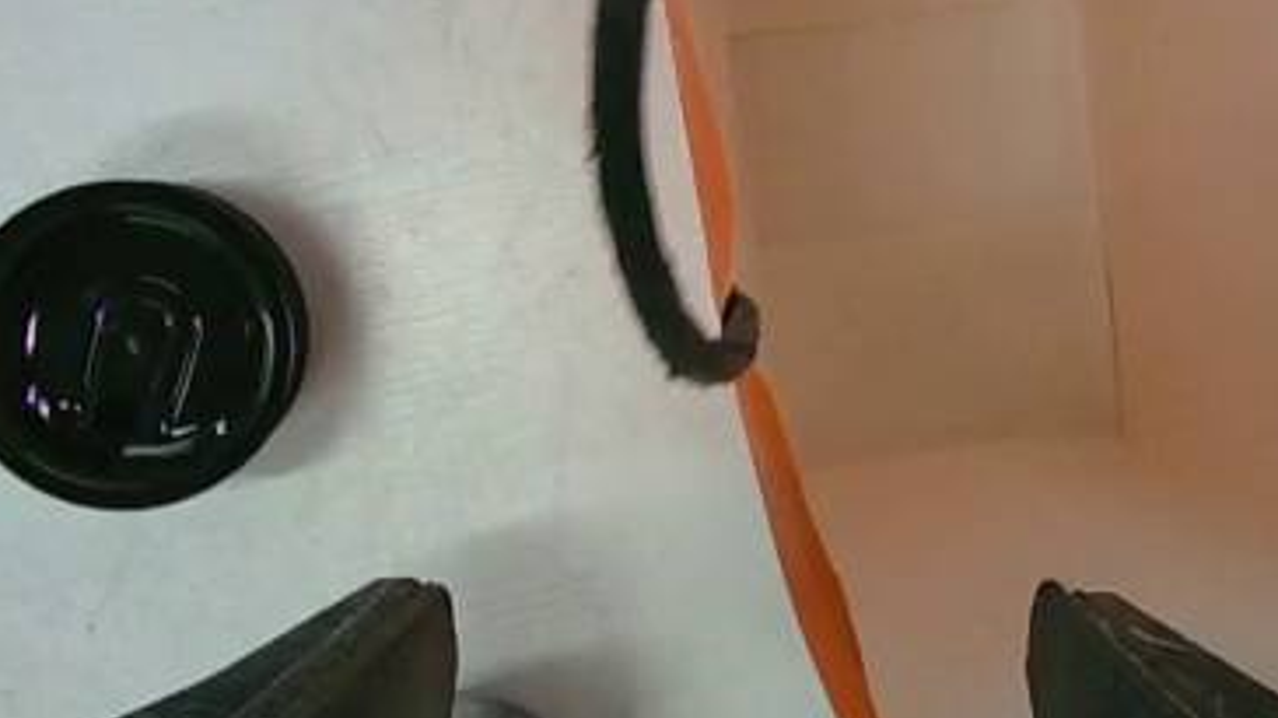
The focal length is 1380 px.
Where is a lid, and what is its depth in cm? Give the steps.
Position in the image: (131, 320)
Opposite edges: (127, 183), (127, 506)
Size in pixels = 506 - 183 = 323 px
True size ~ 8.9 cm
Distance = focal length * true size / size in pixels = 1380 * 8.9 / 323 = 38.0 cm
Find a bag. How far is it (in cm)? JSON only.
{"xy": [1104, 82], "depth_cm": 41.2}
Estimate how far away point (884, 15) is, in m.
0.425
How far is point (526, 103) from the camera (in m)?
0.424
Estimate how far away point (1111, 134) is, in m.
0.414
